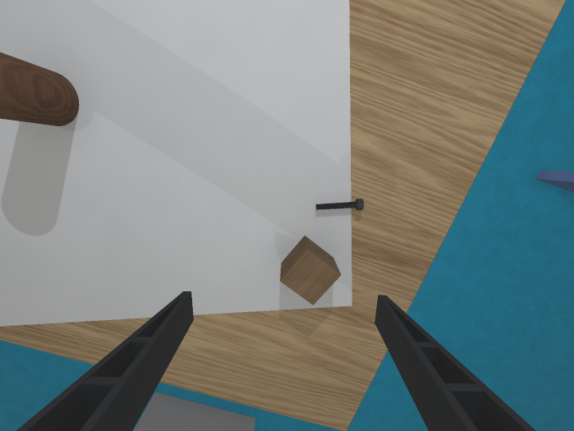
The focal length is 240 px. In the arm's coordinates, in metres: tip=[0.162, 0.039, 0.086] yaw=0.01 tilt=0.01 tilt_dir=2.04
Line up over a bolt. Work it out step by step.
Bolt: at (355, 204)
Where the gripper would land: (286, 226)
Error right in the image ≈ 0.062 m
Error up in the image ≈ 0.023 m
Image right, in the arm's axes = (cos(yaw), sin(yaw)) = (cos(0.01), sin(0.01)) = (1.000, 0.010)
Image up, in the arm's axes = (-sin(yaw), cos(yaw)) = (-0.010, 1.000)
Move = error right × image right + error up × image up = 0.062 × (1.000, 0.010) + 0.023 × (-0.010, 1.000) = (0.062, 0.024) m
Goal = tip + move = (0.162, 0.039) + (0.062, 0.024) = (0.224, 0.063) m
Distance to move = √(0.062² + 0.024²) = 0.066 m
Lined up before moving (within 0.02 m)? 0.066 ≥ 0.02, so no
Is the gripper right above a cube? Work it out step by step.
Cube: at (308, 270)
Where the gripper would land: (286, 226)
Error right in the image ≈ 0.020 m
Error up in the image ≈ -0.027 m
Image right, in the arm's axes = (cos(yaw), sin(yaw)) = (cos(0.01), sin(0.01)) = (1.000, 0.010)
Image up, in the arm's axes = (-sin(yaw), cos(yaw)) = (-0.010, 1.000)
Move = error right × image right + error up × image up = 0.020 × (1.000, 0.010) + (-0.027) × (-0.010, 1.000) = (0.020, -0.027) m
Goal = tip + move = (0.162, 0.039) + (0.020, -0.027) = (0.182, 0.012) m
Distance to move = √(0.020² + (-0.027)²) = 0.034 m
Lined up (within 0.02 m)? 0.034 ≥ 0.02, so no
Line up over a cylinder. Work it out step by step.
Cylinder: at (35, 93)
Where the gripper would land: (286, 226)
Error right in the image ≈ -0.179 m
Error up in the image ≈ 0.105 m
Image right, in the arm's axes = (cos(yaw), sin(yaw)) = (cos(0.01), sin(0.01)) = (1.000, 0.010)
Image up, in the arm's axes = (-sin(yaw), cos(yaw)) = (-0.010, 1.000)
Move = error right × image right + error up × image up = -0.179 × (1.000, 0.010) + 0.105 × (-0.010, 1.000) = (-0.180, 0.103) m
Goal = tip + move = (0.162, 0.039) + (-0.180, 0.103) = (-0.018, 0.142) m
Distance to move = √((-0.180)² + 0.103²) = 0.207 m
Lined up before moving (within 0.02 m)? 0.207 ≥ 0.02, so no
